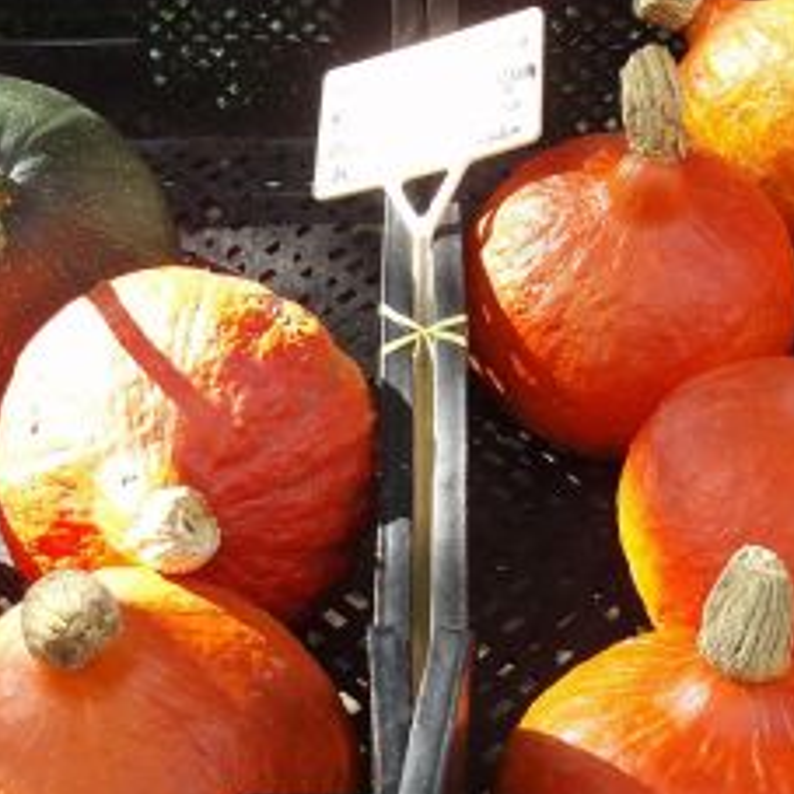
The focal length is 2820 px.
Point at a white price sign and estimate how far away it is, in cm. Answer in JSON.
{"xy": [431, 106], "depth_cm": 122.9}
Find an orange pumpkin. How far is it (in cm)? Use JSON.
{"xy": [113, 757], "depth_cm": 104.5}
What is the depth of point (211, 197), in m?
1.458
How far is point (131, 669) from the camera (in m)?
1.059
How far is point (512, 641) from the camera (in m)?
1.240
